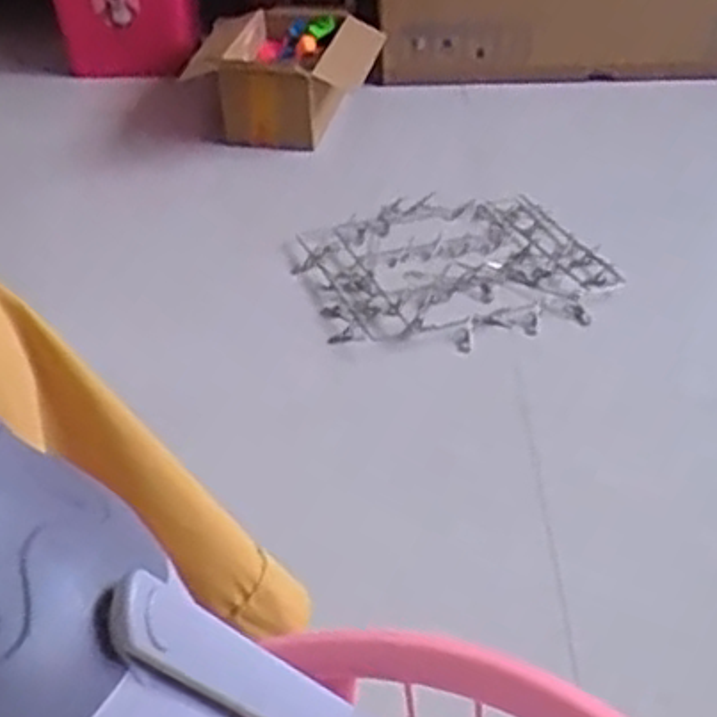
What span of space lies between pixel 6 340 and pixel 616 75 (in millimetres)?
1584

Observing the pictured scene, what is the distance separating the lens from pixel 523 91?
1.915m

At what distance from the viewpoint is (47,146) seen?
184.2cm

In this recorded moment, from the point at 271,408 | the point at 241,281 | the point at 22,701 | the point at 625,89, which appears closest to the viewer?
the point at 22,701

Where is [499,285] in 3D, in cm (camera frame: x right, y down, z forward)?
(16.8, -8.7, 125.9)

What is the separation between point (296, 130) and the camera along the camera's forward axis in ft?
5.097

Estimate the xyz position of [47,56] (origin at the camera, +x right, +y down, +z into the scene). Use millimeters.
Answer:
(-558, -542, 1918)

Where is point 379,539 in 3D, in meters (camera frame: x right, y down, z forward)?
(0.023, 0.197, 1.141)

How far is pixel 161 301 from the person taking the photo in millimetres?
1397

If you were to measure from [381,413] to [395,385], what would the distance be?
0.035m

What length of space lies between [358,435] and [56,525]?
887mm

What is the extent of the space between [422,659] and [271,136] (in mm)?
1235

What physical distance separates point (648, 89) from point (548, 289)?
0.757 metres

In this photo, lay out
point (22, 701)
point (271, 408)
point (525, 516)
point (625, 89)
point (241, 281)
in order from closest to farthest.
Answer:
point (22, 701) < point (525, 516) < point (271, 408) < point (241, 281) < point (625, 89)

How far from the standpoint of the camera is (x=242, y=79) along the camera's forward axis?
1.537 meters

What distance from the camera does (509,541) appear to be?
1.079m

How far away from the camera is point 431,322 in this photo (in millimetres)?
1204

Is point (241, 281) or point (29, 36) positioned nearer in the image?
point (241, 281)

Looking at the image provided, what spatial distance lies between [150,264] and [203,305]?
0.170 metres

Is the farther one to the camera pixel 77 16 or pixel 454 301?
pixel 77 16

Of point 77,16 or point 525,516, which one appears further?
point 77,16

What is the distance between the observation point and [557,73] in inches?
73.84

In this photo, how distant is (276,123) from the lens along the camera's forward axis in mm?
1548
